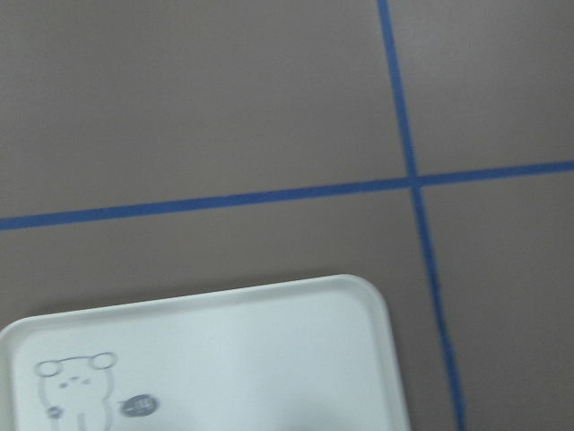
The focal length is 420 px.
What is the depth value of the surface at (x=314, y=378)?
Roughly 339 millimetres from the viewpoint.
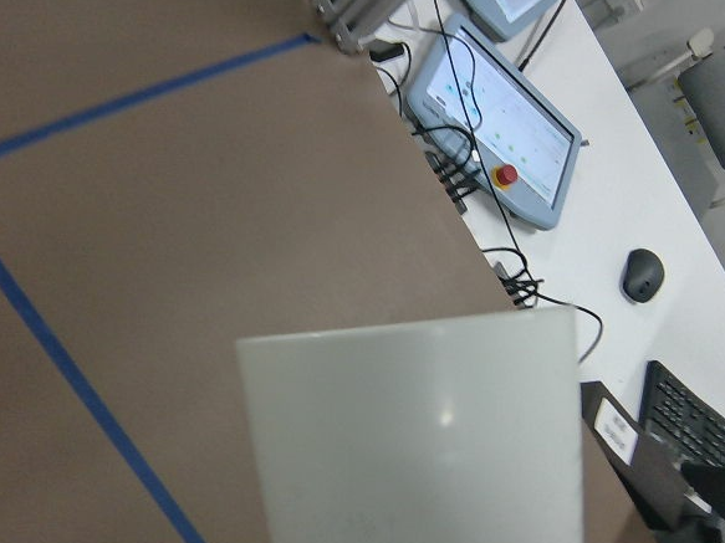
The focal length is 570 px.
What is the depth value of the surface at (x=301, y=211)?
Roughly 521 millimetres from the viewpoint.
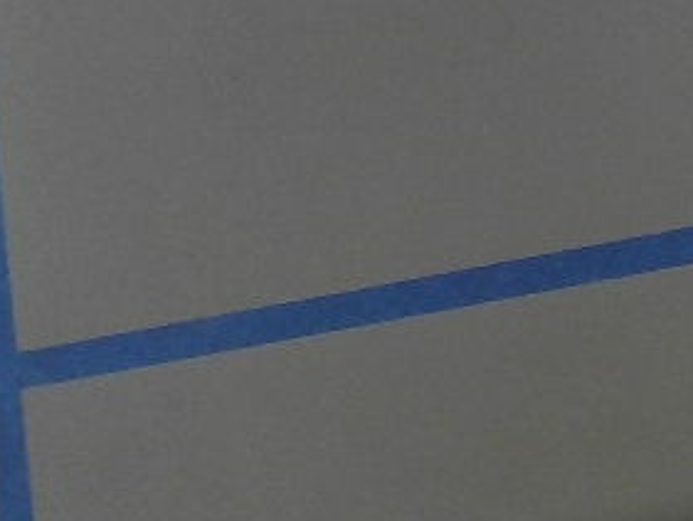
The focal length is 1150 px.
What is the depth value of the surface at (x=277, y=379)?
Roughly 305 millimetres from the viewpoint.
